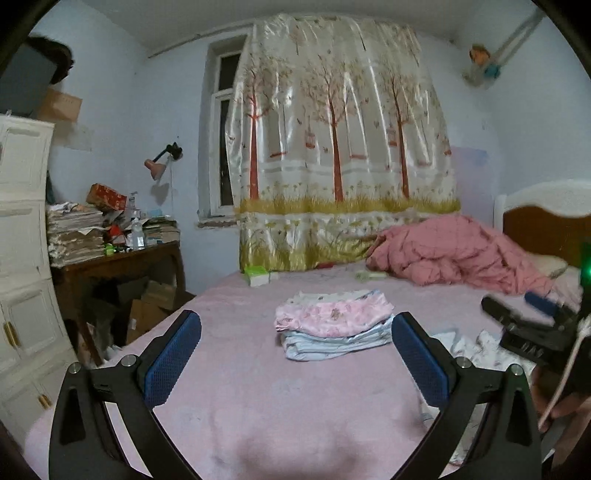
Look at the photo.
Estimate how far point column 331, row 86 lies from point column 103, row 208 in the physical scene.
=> 1.71 m
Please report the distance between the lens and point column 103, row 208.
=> 1.05 m
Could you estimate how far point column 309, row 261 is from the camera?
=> 1.30 m
